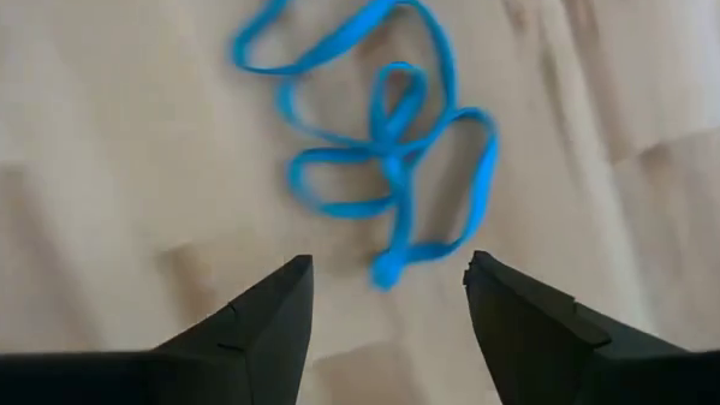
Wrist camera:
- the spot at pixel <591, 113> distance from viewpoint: 13.9 cm.
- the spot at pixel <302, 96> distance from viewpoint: 14.7 cm.
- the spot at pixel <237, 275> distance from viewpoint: 16.0 cm.
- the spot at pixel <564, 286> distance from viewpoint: 14.9 cm.
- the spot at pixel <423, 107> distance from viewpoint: 14.3 cm.
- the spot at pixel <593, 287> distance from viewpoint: 14.8 cm.
